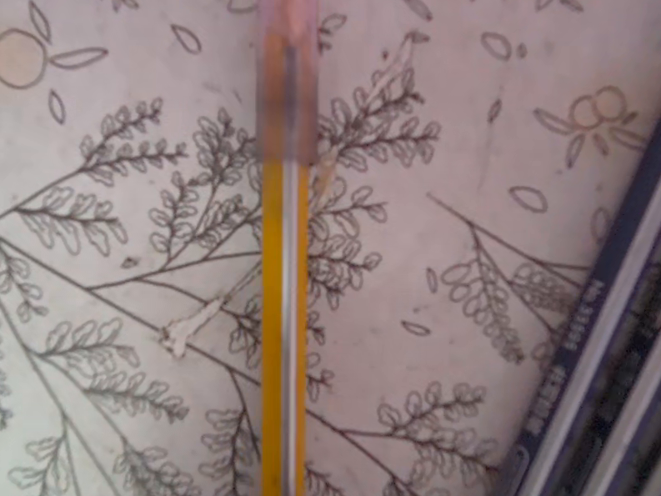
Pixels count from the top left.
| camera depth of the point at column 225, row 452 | 3.8 inches |
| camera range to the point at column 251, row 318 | 3.7 inches |
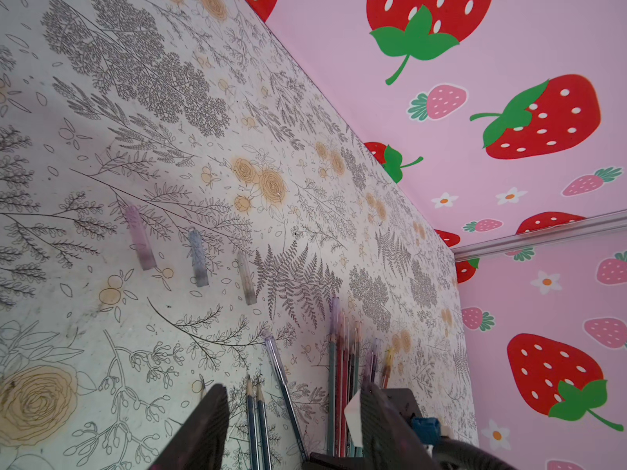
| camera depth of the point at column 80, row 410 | 5.8 inches |
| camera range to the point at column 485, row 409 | 27.6 inches |
